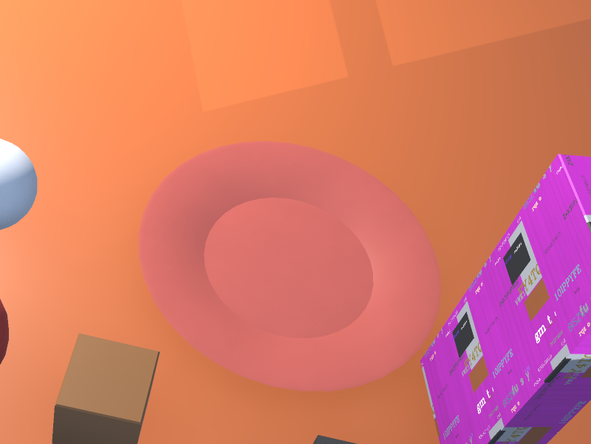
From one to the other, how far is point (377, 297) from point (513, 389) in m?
0.149

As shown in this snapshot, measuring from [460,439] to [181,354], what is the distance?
17.0cm

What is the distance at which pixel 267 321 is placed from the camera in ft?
1.806

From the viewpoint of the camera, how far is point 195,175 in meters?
0.601

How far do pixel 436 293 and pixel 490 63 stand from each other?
293 millimetres

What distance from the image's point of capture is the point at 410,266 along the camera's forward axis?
1.958ft

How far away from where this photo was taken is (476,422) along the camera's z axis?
484mm

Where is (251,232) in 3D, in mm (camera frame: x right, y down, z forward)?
(-30, 7, 593)

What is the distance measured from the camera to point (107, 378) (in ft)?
1.493

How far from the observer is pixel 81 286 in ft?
1.768

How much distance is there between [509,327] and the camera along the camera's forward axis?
45.6cm

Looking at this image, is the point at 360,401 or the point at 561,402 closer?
the point at 561,402

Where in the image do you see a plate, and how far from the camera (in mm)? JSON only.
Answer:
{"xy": [289, 266], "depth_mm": 583}

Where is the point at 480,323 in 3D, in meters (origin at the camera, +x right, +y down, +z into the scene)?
(0.102, 0.056, 0.487)

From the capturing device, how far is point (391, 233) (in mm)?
613

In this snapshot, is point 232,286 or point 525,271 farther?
point 232,286

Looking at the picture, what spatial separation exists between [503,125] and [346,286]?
243 millimetres

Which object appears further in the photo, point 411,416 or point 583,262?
point 411,416
